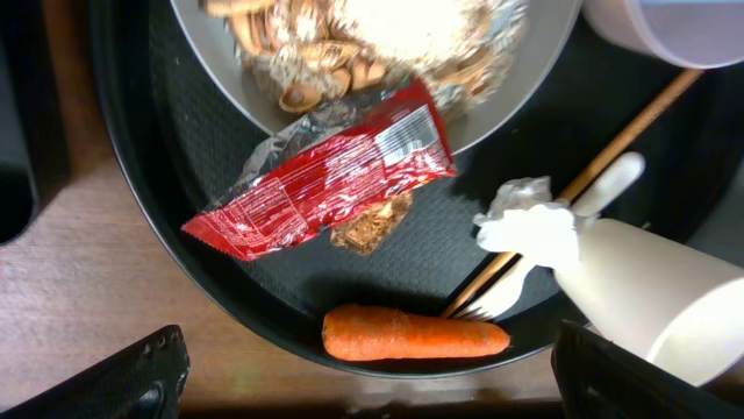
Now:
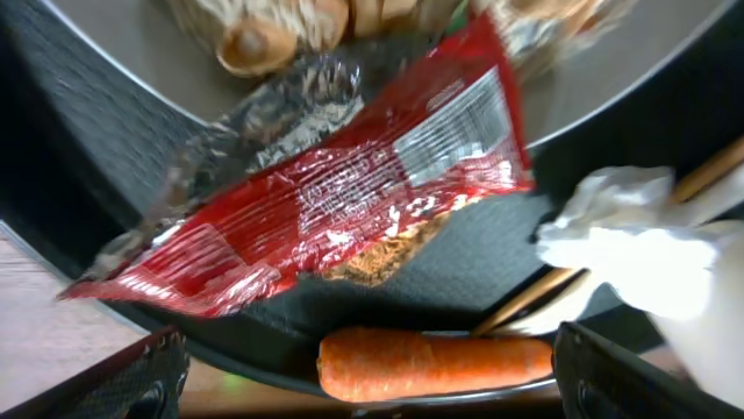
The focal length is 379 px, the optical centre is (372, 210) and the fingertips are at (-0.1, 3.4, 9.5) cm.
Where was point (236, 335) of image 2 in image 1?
[263, 306]
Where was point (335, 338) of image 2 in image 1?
[336, 310]
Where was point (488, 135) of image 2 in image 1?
[425, 138]
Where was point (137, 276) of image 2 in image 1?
[233, 209]
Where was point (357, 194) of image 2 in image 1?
[356, 165]
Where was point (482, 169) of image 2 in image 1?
[424, 158]
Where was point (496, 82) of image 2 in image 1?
[428, 112]
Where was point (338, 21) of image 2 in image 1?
[344, 84]
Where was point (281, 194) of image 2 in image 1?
[317, 161]
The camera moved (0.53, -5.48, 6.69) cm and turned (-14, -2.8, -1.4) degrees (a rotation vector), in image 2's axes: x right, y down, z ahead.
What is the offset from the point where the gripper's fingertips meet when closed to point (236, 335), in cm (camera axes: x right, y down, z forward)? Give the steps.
In image 1: (263, 306)
Lens distortion: small
With the camera's turn undone = (263, 306) rotated by (14, 2.8, 1.4) degrees = (285, 208)
Shift in y = 208 - 335 = -127 px
Pixels from centre = 208 - 210 = -2 px
Depth = (focal length × move down - pixels from centre × move ahead) / shift = (379 × (-5.48) - (-2) × 6.69) / (-127) = (-2076.92 - (-13.38)) / (-127) = -2063.54 / (-127) = 16.2 cm
Right of the camera = (x - centre x) × depth / focal length = (236 - 372) × 16.2 / 379 = -5.8 cm
Down from the camera = (y - centre y) × depth / focal length = (335 - 210) × 16.2 / 379 = 5.3 cm
Offset = (right, down, depth) - fingertips = (-5.8, 5.3, 16.2) - (-0.1, 3.4, 9.5) = (-5.7, 1.9, 6.7) cm
Between the fingers? no
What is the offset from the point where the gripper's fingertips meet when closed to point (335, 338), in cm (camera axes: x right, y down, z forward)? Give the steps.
In image 1: (336, 310)
Lens distortion: small
With the camera's turn undone = (336, 310) rotated by (14, 2.8, 1.4) degrees = (354, 214)
Shift in y = 214 - 338 = -124 px
Pixels from centre = 214 - 210 = 4 px
Depth = (focal length × move down - pixels from centre × move ahead) / shift = (379 × (-5.48) - 4 × 6.69) / (-124) = (-2076.92 - 26.76) / (-124) = -2103.68 / (-124) = 17.0 cm
Right of the camera = (x - centre x) × depth / focal length = (335 - 372) × 17.0 / 379 = -1.7 cm
Down from the camera = (y - centre y) × depth / focal length = (338 - 210) × 17.0 / 379 = 5.7 cm
Offset = (right, down, depth) - fingertips = (-1.7, 5.7, 17.0) - (-0.1, 3.4, 9.5) = (-1.6, 2.3, 7.5) cm
Between the fingers? no
